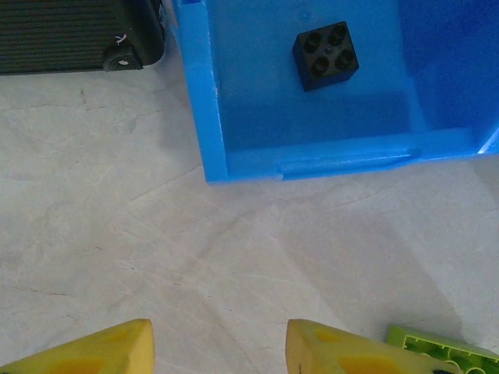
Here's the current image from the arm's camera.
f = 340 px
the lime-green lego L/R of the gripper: right
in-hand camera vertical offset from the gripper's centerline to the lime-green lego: 0.103 meters down
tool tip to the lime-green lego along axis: 0.077 meters
